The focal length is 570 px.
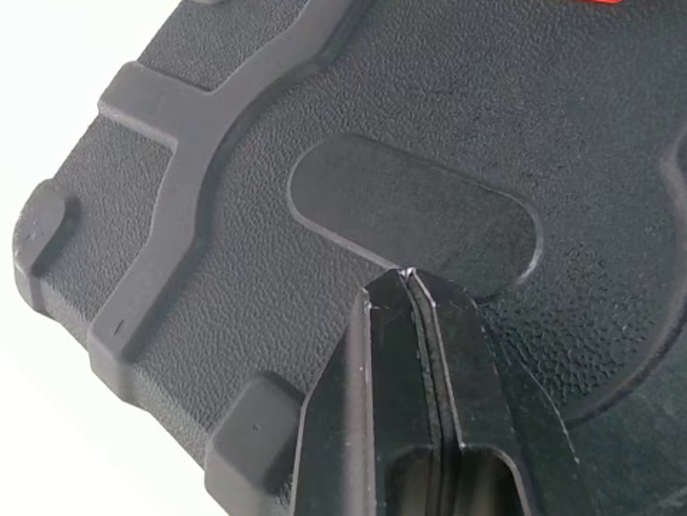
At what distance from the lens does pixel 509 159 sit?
11.0 cm

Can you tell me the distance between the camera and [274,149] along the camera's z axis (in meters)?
0.136

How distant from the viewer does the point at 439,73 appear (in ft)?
0.413

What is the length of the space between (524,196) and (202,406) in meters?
0.077

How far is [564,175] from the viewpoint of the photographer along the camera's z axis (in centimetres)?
10.3

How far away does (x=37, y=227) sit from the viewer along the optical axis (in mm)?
163

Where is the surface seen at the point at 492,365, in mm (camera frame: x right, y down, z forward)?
(18, 13, 69)

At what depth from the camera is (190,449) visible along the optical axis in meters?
0.120

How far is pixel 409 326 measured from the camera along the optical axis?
7.5cm

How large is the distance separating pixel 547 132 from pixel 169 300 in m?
0.088

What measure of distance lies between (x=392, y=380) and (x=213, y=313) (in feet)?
0.216

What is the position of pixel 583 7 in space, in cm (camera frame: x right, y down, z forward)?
(5.1, -5.3, 11.7)

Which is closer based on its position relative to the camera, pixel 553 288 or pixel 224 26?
pixel 553 288

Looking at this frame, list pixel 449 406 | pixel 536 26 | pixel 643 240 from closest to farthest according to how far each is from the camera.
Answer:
pixel 449 406 → pixel 643 240 → pixel 536 26

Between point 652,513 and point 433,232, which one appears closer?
point 652,513

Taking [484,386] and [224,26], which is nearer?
[484,386]

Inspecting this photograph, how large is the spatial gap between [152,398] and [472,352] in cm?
8.4

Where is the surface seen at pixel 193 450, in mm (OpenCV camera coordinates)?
(-32, 41, 120)

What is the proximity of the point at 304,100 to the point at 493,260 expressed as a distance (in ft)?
0.216

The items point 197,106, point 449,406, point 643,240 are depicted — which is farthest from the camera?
point 197,106

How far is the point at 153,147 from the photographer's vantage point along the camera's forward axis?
0.531 ft

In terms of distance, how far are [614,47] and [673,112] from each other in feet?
0.062

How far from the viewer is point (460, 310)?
0.260 ft
